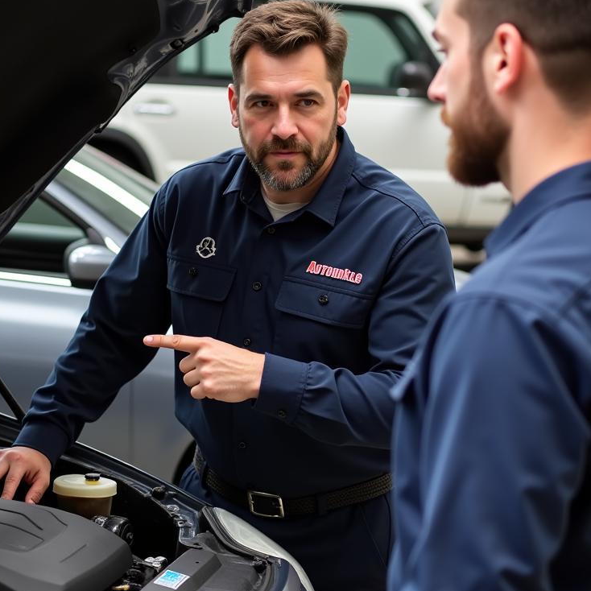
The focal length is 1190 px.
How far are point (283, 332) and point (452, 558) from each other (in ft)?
4.32

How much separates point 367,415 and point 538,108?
42.0 inches

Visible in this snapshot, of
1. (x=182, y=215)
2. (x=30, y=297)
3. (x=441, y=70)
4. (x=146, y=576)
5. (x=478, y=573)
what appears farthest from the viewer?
(x=30, y=297)

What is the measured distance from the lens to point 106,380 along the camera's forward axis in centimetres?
262

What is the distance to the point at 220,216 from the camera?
258 cm

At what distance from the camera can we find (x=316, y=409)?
2.21m

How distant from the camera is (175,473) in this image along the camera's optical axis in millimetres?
3662

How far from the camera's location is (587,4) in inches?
48.4

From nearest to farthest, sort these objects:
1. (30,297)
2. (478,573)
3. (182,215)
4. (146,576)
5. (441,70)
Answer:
(478,573)
(441,70)
(146,576)
(182,215)
(30,297)

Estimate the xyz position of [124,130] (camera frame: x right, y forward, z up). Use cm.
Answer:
(-103, 720, 100)

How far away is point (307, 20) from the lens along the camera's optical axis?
2491mm

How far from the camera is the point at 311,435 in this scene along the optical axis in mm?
2275

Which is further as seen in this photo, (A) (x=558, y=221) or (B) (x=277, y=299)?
(B) (x=277, y=299)

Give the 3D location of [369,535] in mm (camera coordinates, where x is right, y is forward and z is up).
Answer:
(153, 2464, -499)

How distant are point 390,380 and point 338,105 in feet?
2.15

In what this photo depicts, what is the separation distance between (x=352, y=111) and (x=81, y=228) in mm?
3795

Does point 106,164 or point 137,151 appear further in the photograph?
point 137,151

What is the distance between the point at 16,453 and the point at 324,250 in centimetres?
75

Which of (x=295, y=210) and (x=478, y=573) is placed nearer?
(x=478, y=573)

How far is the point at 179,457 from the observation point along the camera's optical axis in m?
3.65

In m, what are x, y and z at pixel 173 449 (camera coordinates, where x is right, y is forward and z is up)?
(-0.37, 3.63, -0.47)

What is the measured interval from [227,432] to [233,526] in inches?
8.0

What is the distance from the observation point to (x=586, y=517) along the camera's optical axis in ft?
3.98
